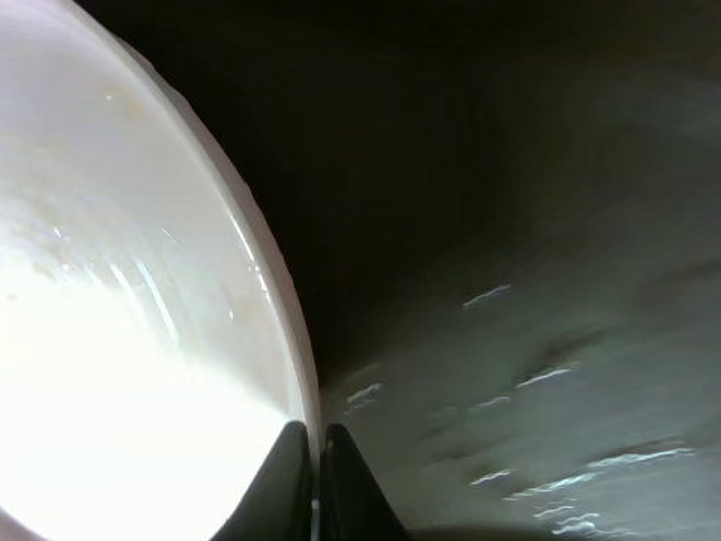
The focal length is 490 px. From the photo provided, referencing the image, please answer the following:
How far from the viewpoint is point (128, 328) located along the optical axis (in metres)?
0.11

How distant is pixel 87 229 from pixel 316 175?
0.177 ft

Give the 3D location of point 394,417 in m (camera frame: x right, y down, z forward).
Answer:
(0.007, 0.033, 0.112)

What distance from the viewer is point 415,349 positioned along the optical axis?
0.11 metres

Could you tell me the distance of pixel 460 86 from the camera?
3.56 inches

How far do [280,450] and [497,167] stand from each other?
0.207 ft

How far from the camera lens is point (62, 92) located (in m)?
0.10

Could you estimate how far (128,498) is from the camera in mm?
119

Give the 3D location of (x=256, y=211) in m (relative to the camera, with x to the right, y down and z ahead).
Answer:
(-0.022, -0.013, 0.103)

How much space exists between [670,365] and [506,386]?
1.13 inches

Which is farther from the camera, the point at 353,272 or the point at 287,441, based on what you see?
the point at 353,272

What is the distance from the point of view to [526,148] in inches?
3.56

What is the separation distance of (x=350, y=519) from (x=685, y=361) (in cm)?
6.9

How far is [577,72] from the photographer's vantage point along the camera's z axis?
0.280 feet

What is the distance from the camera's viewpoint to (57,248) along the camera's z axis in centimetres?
10.8

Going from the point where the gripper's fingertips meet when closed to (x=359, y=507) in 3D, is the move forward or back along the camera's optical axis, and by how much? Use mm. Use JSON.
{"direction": "back", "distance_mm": 32}

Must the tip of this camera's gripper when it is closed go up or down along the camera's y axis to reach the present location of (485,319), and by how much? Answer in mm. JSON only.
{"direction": "up", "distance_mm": 25}

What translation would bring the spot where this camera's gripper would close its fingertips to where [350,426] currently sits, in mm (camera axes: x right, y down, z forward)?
(7, 2, 21)

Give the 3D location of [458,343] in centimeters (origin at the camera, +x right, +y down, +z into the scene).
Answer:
(2.0, 1.5, 10.3)

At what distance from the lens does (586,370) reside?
97 millimetres

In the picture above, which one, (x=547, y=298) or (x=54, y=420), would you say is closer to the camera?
(x=547, y=298)

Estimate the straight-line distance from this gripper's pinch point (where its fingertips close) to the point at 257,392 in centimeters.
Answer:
1.9

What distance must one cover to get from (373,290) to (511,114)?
0.141ft

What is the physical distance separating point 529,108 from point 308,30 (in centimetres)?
4.4

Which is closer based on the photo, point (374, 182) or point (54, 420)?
point (374, 182)
